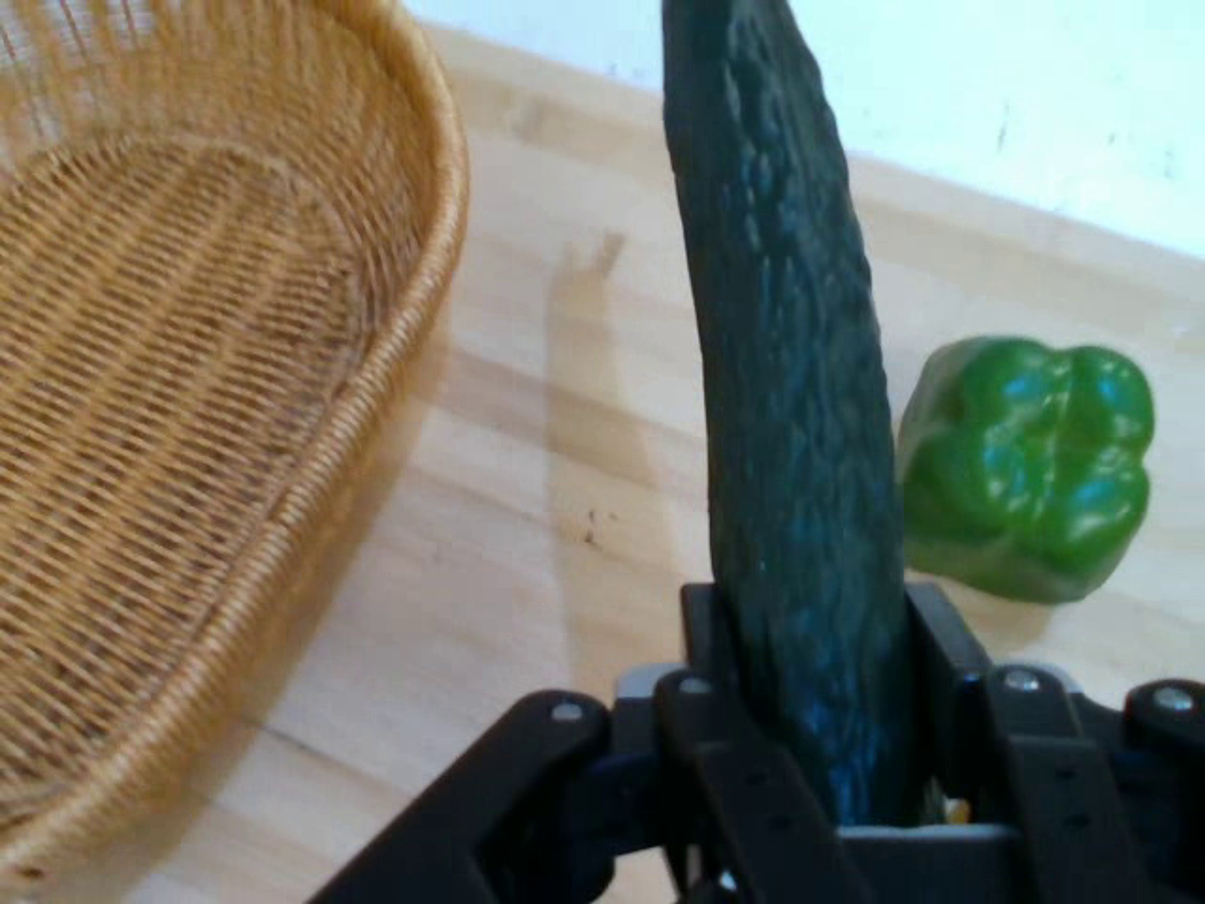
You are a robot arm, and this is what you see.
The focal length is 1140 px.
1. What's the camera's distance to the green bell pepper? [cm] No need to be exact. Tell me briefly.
About 29 cm from the camera.
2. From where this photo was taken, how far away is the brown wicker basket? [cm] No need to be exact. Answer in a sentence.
It's roughly 42 cm from the lens.
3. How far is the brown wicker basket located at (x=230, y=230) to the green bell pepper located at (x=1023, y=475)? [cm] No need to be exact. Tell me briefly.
Around 29 cm.
